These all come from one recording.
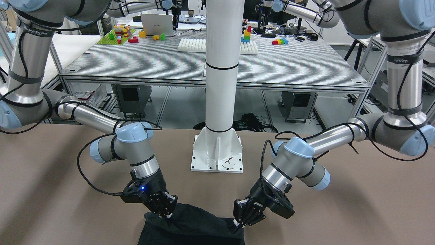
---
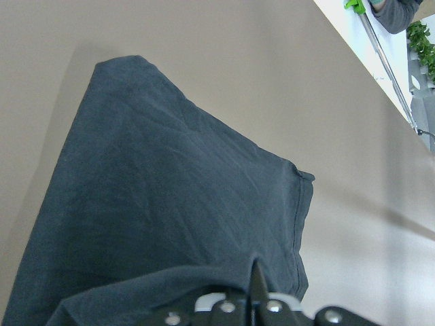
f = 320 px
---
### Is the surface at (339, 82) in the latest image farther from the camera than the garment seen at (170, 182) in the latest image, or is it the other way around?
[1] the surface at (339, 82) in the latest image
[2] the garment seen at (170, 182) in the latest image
1

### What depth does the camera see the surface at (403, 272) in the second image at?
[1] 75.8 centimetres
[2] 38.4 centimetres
1

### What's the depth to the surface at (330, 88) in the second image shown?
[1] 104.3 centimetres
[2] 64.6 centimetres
2

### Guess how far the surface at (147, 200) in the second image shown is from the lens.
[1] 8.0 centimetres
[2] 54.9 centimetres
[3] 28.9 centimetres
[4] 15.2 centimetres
3

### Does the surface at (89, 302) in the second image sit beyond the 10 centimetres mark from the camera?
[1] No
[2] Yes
2

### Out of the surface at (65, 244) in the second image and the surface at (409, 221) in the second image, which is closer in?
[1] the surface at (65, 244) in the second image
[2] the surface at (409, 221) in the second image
1

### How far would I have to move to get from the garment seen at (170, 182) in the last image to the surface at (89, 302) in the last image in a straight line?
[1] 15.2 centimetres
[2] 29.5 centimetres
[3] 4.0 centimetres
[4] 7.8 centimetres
1

